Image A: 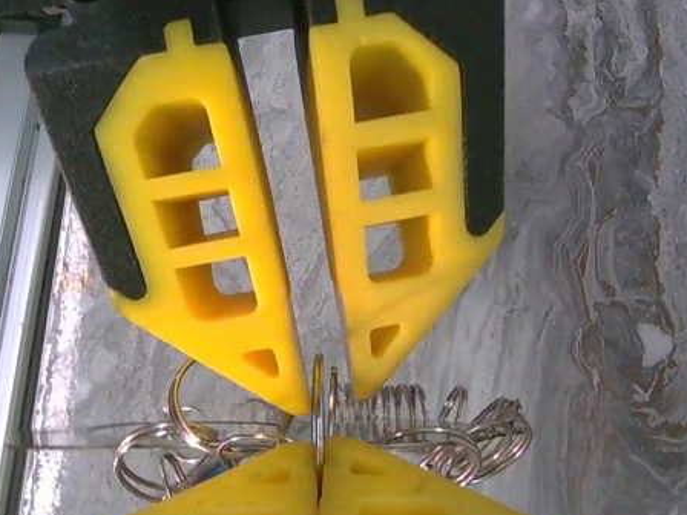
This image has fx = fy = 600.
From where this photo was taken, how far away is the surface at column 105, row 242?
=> 8.5cm
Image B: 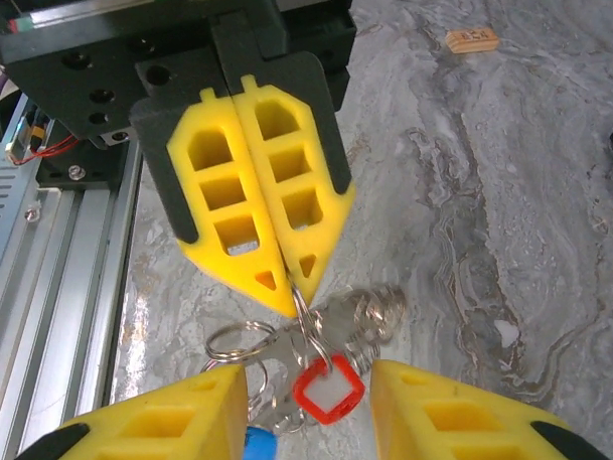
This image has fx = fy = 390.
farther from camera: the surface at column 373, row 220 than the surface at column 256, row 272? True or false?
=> true
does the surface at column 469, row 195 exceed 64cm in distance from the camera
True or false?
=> false
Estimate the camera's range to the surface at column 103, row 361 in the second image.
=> 27.1cm
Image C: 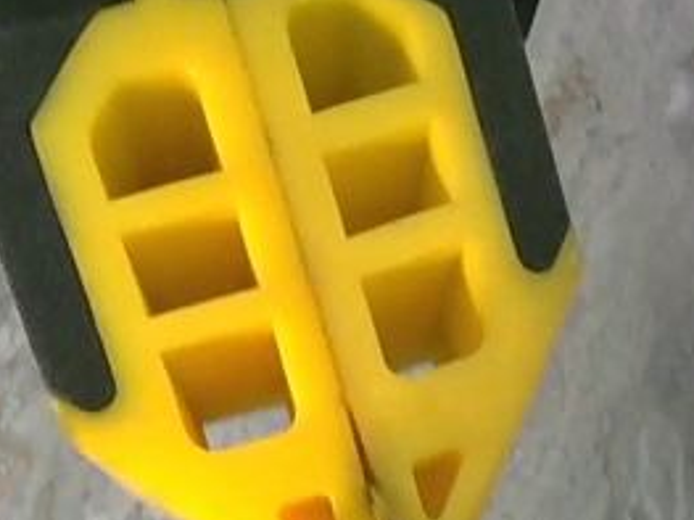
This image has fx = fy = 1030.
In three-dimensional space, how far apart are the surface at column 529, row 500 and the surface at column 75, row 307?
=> 22.4cm
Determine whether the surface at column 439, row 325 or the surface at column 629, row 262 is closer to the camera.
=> the surface at column 439, row 325
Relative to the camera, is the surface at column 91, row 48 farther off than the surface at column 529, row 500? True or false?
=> false
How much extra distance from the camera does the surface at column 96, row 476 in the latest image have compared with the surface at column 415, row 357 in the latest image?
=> 18.4cm
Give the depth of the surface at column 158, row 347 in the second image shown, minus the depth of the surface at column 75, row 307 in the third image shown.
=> 18.7cm
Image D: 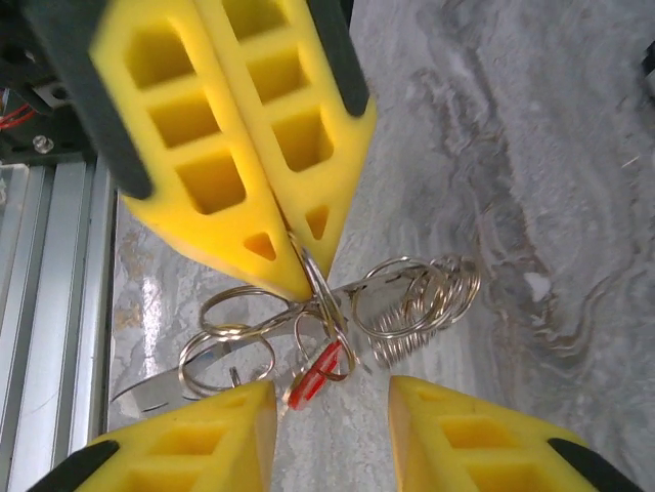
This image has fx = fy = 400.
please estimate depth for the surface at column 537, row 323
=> 27.1cm
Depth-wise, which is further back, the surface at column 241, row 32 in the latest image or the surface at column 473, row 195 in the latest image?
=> the surface at column 473, row 195 in the latest image
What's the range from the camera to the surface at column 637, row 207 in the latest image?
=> 31.9cm
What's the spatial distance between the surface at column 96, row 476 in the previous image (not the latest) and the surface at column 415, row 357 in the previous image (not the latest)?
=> 20.7cm
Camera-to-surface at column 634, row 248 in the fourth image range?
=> 30.2cm
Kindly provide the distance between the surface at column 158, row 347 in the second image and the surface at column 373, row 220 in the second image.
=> 20.3cm
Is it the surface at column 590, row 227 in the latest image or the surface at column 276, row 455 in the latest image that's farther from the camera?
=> the surface at column 590, row 227 in the latest image
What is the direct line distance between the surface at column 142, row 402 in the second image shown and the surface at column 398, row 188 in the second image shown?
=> 33.0cm
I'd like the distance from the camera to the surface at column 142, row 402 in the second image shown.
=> 7.2cm
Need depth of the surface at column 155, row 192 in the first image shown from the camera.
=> 8.3cm
